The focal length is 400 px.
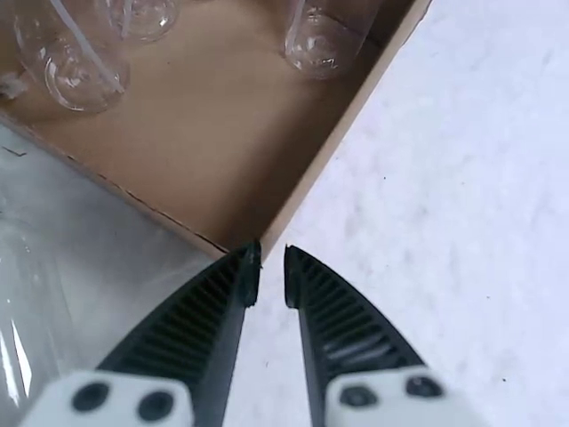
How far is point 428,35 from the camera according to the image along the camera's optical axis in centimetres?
25.2

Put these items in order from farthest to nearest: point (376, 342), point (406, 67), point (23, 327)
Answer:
1. point (406, 67)
2. point (23, 327)
3. point (376, 342)

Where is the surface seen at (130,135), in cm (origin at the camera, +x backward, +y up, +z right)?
(-20.1, 3.9, -8.1)

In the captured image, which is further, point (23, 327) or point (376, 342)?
point (23, 327)

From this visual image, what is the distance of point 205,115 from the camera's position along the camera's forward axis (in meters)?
0.210

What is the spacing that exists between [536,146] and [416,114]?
2.92 inches

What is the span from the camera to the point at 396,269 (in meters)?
0.203

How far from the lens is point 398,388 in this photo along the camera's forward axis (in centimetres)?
7.7

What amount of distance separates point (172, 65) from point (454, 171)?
165 mm

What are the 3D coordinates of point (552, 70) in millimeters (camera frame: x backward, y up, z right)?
(-256, 91, 166)

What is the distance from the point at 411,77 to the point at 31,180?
0.211 meters

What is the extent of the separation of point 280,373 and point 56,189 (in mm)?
135

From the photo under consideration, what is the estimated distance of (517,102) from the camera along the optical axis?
0.245 meters

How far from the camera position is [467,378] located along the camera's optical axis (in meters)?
0.191

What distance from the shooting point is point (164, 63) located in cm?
21.5

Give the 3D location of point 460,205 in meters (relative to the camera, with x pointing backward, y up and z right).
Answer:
(-0.219, 0.005, 0.091)

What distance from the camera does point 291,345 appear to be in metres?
0.184

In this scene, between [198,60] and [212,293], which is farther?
[198,60]

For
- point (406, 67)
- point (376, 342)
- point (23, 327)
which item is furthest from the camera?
point (406, 67)

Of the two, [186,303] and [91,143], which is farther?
[91,143]

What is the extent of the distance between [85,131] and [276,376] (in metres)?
0.149

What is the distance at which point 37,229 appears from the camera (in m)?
0.183

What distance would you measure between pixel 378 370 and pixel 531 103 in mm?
228
